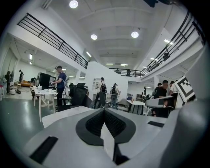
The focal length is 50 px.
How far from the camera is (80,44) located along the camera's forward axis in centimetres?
353.9

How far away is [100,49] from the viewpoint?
17.893 ft

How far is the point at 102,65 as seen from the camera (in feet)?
13.639

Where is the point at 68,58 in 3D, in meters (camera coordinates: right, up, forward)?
(-2.405, 1.766, 2.678)

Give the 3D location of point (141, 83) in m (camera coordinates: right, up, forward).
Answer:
(4.309, 0.104, 5.025)

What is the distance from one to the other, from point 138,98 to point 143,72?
303.3 centimetres

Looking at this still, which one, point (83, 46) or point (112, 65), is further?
point (112, 65)

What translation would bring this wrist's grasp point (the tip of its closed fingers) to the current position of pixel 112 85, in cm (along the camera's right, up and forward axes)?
(56.2, -0.4, 358.0)

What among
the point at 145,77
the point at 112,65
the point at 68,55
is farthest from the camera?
the point at 112,65

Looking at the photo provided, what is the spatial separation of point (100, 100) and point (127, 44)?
19.592 feet

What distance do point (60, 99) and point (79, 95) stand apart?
0.580m

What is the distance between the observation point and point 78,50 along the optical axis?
140.45 inches

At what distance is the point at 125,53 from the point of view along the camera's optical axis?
5.359 metres

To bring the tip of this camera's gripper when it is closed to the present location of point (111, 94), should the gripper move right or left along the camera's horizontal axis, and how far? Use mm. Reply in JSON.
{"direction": "right", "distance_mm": 442}

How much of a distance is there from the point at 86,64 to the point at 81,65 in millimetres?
653

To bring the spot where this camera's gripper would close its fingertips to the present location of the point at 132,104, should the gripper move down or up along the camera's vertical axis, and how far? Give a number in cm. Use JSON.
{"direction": "down", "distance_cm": 52.7}

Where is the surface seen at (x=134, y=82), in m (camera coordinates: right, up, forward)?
(3.285, 0.240, 4.893)

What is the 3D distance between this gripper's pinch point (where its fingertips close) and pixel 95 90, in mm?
3849

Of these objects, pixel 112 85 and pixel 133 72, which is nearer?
pixel 112 85

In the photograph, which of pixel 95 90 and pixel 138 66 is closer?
pixel 95 90

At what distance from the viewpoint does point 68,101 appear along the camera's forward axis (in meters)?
2.560

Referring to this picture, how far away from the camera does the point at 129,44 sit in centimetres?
403.7

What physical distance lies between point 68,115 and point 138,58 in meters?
7.429

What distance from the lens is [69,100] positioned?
2712 millimetres

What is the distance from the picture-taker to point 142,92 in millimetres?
4830

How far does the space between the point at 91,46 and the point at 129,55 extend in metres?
4.847

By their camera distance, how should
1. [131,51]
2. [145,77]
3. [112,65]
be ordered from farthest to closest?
[112,65] > [131,51] > [145,77]
